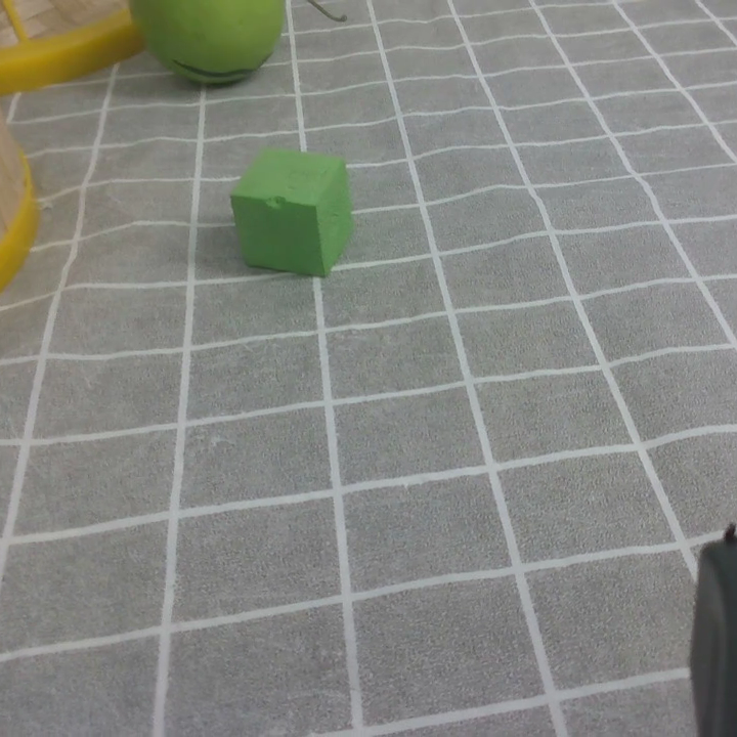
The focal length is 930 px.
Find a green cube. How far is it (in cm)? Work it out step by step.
Location: (290, 198)
Edge pixels: (284, 270), (299, 152)
Size in pixels = √((299 − 284)² + (270 − 152)²) = 119 px
Actual size ≈ 4.6 cm
Distance = focal length × actual size / size in pixels = 930 × 4.6 / 119 = 35.9 cm
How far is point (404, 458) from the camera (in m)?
0.297
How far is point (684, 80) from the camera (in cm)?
47.6
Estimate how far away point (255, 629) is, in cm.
25.4
